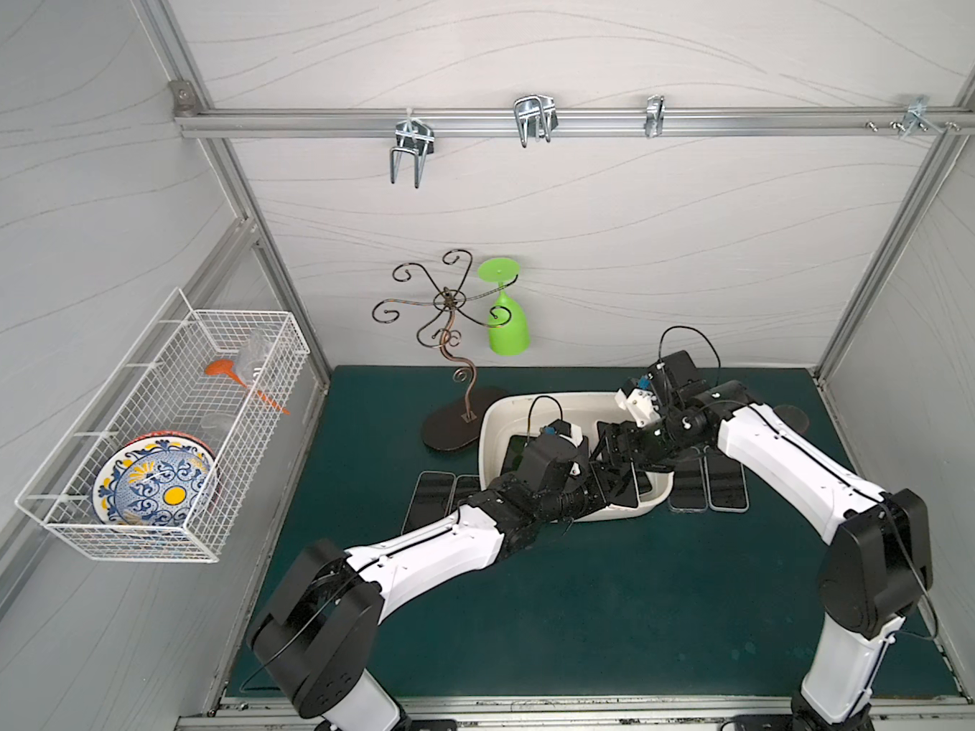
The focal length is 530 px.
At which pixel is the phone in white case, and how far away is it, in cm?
(691, 496), 101.3 cm
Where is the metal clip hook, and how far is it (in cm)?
(536, 115), 78.3 cm
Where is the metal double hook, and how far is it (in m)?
(411, 134), 0.799 m
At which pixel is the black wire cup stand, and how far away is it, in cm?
(454, 298), 91.7 cm
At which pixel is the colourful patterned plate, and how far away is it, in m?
(156, 480), 0.634 m
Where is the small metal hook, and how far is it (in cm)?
(652, 121), 79.7 cm
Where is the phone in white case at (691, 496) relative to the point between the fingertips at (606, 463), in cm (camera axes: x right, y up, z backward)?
17.8, -7.5, -14.0
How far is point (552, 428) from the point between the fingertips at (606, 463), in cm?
13.2
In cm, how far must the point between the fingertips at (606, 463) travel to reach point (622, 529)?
17.9
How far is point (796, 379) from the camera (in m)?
1.23
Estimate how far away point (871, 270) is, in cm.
104.9
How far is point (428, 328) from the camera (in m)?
0.86
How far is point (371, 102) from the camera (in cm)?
82.5
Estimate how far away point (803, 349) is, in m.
1.24
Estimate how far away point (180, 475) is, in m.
0.64
